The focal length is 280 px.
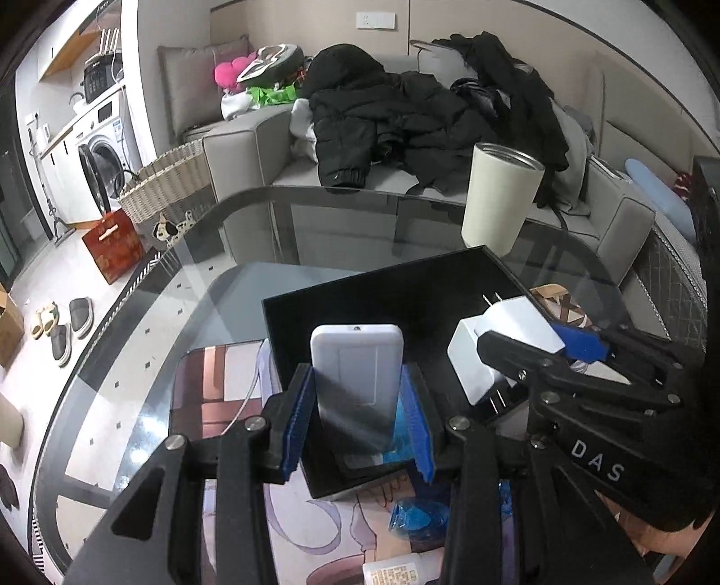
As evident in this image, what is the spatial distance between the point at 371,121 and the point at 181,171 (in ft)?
2.115

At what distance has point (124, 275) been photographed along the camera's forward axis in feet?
3.131

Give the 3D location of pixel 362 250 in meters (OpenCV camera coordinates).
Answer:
(0.005, -0.062, 0.348)

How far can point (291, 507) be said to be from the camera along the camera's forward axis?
0.455 feet

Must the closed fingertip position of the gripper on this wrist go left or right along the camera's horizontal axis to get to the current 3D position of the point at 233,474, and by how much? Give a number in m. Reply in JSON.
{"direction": "left", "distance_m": 0.031}

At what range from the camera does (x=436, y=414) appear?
83 millimetres

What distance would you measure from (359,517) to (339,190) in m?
0.444

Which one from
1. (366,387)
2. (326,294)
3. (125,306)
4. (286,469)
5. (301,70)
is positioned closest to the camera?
(286,469)

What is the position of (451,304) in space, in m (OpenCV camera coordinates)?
(0.078, 0.004, 0.220)

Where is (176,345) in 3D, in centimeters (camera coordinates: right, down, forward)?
(-17.7, 4.5, 22.5)

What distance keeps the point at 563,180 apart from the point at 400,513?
0.870 m

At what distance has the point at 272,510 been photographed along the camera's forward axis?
13.5cm

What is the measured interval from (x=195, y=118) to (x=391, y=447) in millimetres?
1389

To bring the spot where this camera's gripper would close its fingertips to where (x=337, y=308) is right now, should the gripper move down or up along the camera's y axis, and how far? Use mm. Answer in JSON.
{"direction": "up", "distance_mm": 29}

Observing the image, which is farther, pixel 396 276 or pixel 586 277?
pixel 586 277

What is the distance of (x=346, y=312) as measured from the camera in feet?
0.617

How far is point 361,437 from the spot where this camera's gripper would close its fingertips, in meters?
0.037

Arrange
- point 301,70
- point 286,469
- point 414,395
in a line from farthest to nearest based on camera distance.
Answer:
point 301,70 → point 414,395 → point 286,469

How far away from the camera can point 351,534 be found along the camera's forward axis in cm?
12.7

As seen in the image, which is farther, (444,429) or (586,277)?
(586,277)

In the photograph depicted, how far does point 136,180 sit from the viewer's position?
31.12 inches

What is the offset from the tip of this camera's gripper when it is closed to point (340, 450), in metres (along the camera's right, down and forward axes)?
(-0.009, 0.047, 0.004)

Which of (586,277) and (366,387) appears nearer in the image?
(366,387)

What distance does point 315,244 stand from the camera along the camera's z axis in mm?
354

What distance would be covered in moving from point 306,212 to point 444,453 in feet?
1.350

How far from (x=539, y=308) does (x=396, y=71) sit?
1.073 meters

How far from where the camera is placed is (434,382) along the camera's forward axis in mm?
190
